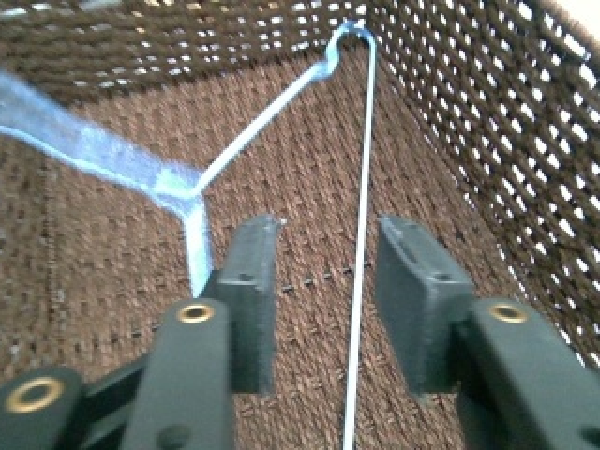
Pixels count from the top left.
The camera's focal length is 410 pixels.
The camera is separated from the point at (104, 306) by 0.222 m.
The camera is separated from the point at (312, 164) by 0.271 m.
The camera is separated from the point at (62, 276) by 0.229 m.
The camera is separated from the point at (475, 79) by 0.224 m.
